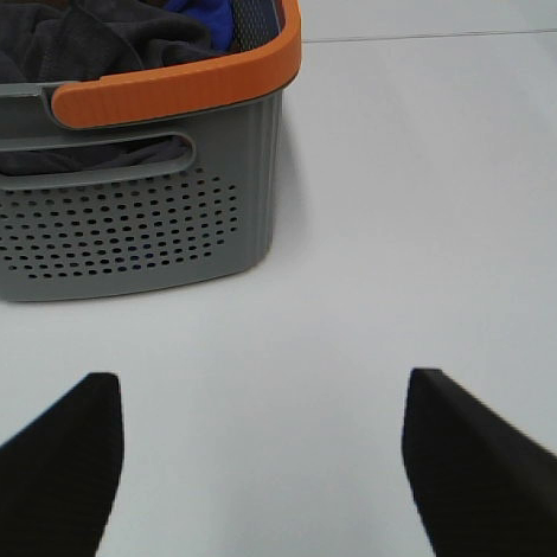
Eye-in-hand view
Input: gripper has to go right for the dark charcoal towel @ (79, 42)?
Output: No
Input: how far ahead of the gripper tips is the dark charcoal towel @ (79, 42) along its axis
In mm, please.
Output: 380 millimeters
